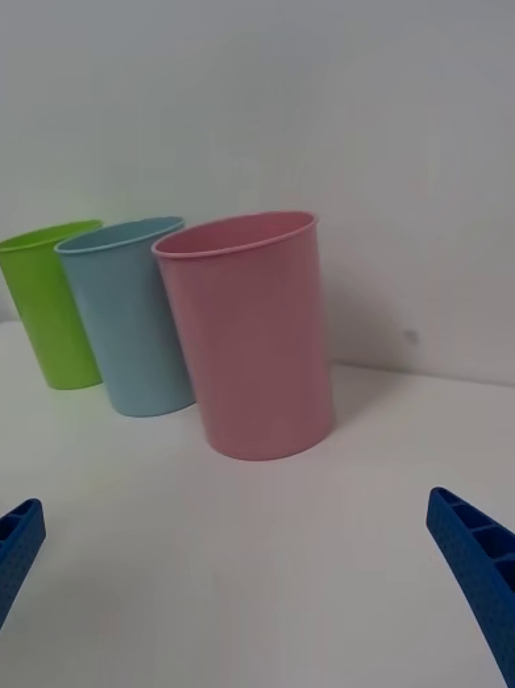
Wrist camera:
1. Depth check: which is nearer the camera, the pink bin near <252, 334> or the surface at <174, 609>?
The surface at <174, 609> is nearer.
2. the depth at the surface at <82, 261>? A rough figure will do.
I'd say 572 millimeters.
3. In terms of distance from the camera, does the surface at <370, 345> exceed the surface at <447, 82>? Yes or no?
yes
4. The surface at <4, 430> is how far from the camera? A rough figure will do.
Estimated at 679 millimeters.
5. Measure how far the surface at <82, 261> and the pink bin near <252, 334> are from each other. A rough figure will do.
Around 230 millimeters, point to point.
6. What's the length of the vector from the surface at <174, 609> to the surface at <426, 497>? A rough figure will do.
Around 225 millimeters.
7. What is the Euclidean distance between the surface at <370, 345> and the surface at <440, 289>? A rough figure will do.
roughly 118 millimeters
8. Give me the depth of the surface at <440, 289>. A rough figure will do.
Looks like 585 millimeters.
